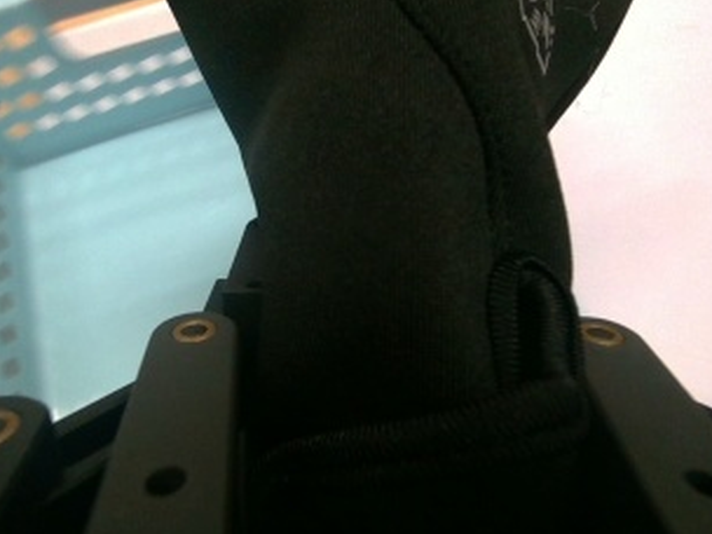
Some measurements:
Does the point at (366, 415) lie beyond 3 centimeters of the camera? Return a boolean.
True
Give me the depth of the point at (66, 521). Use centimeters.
About 5.9 centimeters from the camera.
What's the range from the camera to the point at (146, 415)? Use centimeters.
That's 6.0 centimeters.
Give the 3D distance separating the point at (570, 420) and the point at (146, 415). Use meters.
Best guess: 0.053 meters.
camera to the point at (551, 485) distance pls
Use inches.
About 2.6 inches from the camera.
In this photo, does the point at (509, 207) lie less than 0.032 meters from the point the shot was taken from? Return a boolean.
False
